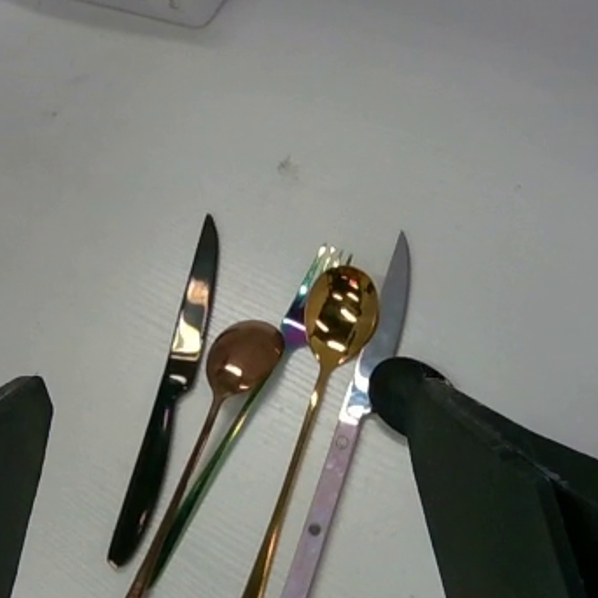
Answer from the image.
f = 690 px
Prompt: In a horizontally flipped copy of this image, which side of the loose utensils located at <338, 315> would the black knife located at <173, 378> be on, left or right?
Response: right

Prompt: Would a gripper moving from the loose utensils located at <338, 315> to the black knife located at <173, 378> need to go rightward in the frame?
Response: no

